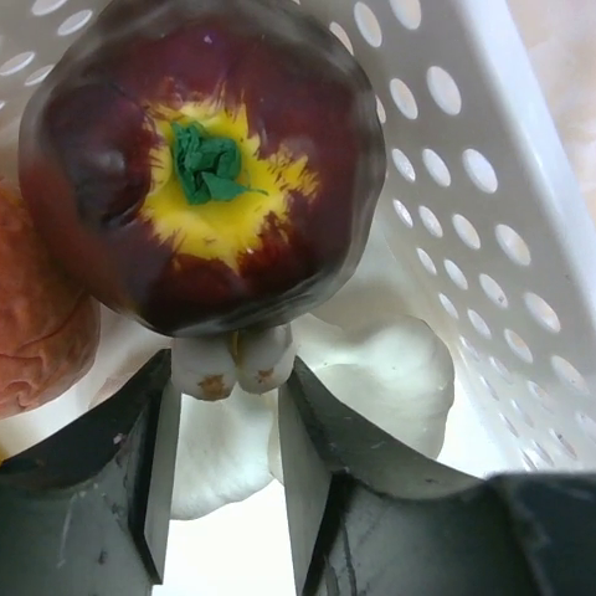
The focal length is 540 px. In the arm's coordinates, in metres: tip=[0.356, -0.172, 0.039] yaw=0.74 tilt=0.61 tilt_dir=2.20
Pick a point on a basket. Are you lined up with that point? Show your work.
Basket: at (486, 248)
Going straight down, the gripper lands at: (220, 340)
Error right in the image ≈ 0.045 m
Error up in the image ≈ 0.040 m
Image right, in the arm's axes = (cos(yaw), sin(yaw)) = (cos(0.74), sin(0.74)) = (0.738, 0.674)
Image up, in the arm's axes = (-sin(yaw), cos(yaw)) = (-0.674, 0.738)
Move = error right × image right + error up × image up = 0.045 × (0.738, 0.674) + 0.040 × (-0.674, 0.738) = (0.006, 0.060) m
Goal = tip + move = (0.356, -0.172) + (0.006, 0.060) = (0.362, -0.112) m
Distance to move = √(0.006² + 0.060²) = 0.060 m
Lined up (within 0.02 m)? 0.060 ≥ 0.02, so no
